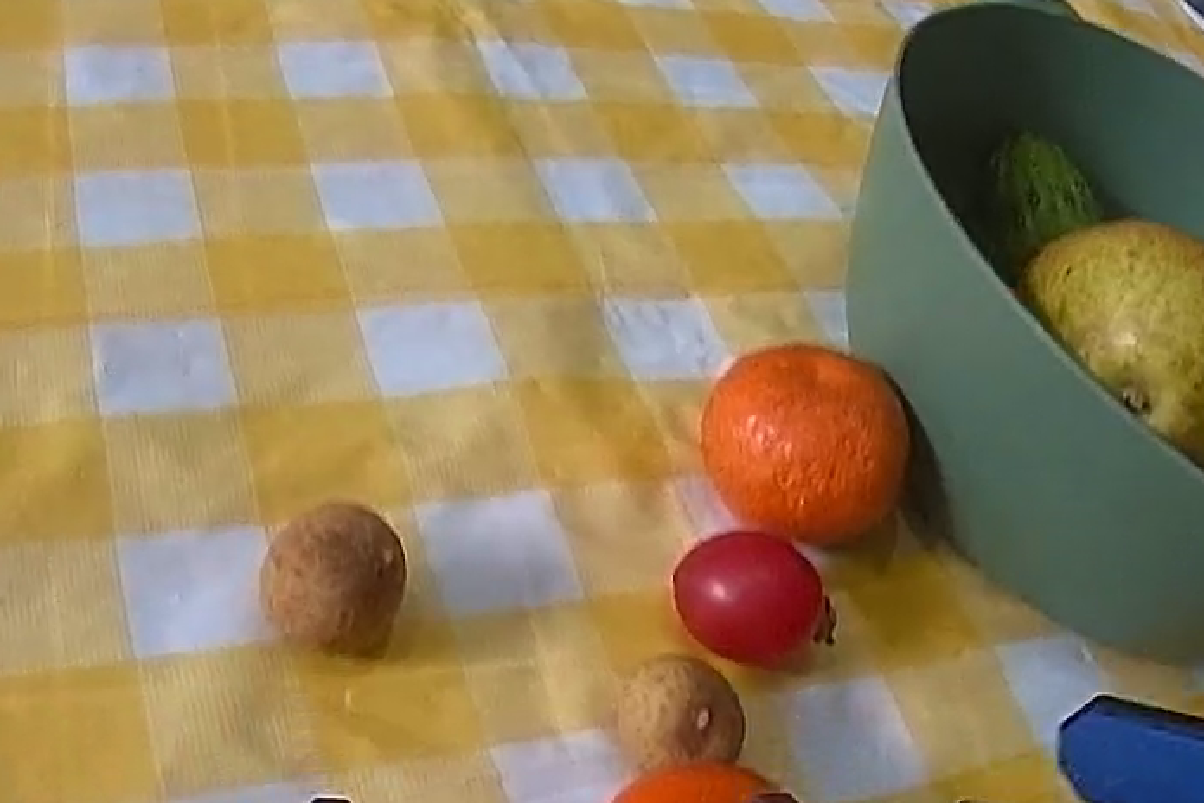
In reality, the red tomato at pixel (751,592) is 0.029 m wide.
